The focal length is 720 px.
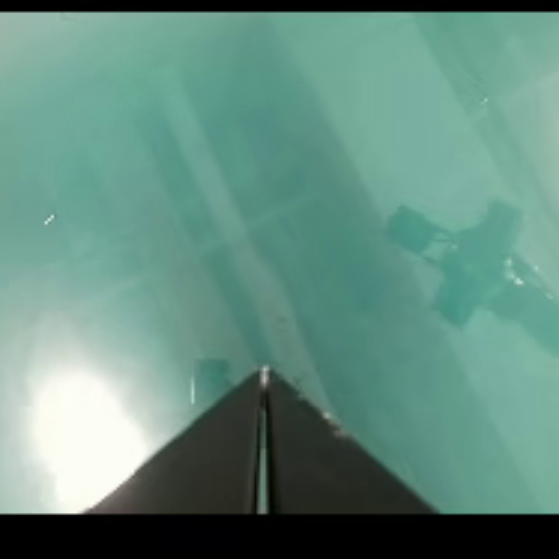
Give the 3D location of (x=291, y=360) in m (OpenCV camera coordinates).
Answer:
(0.007, 0.048, 0.428)

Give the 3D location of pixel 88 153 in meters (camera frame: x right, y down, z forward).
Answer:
(-0.119, -0.078, 0.446)

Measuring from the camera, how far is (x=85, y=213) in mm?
440

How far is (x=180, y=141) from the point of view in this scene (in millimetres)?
451

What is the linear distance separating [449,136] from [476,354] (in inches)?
5.39

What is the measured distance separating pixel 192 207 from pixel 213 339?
0.272 ft

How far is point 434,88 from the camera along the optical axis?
1.497 ft

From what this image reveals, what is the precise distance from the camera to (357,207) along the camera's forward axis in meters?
0.44

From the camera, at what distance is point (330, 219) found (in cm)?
44.2

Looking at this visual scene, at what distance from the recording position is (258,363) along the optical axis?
428 mm

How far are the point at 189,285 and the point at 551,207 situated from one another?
0.23m

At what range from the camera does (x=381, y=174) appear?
17.57 inches

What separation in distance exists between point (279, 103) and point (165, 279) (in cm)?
13.3

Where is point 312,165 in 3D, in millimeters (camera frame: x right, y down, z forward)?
(20, -71, 448)

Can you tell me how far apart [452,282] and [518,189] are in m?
0.07

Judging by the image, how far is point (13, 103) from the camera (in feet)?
1.47

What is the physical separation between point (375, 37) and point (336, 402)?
0.23 meters

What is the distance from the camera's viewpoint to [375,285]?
43.5 centimetres
